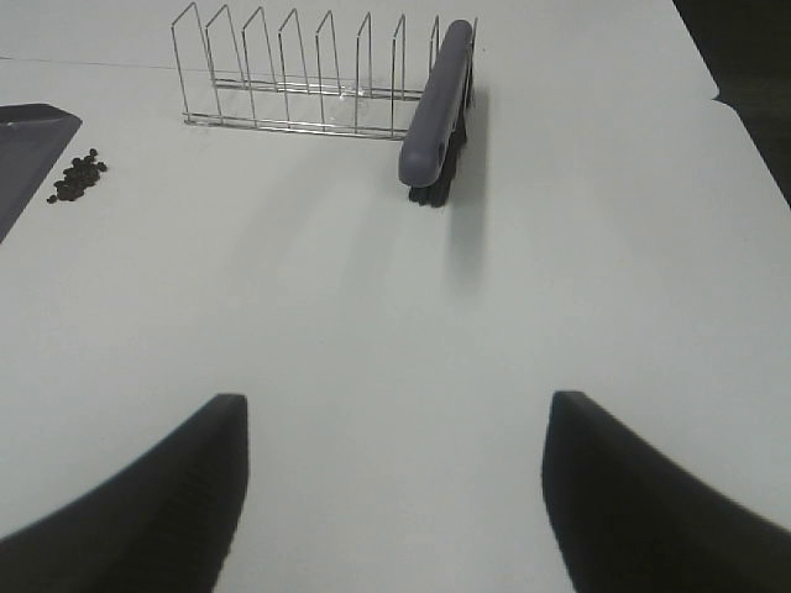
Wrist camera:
Cam view up-or-down from the gripper's centerline for the brush handle: Up
lateral move to align with the brush handle: Right: 3.6 centimetres
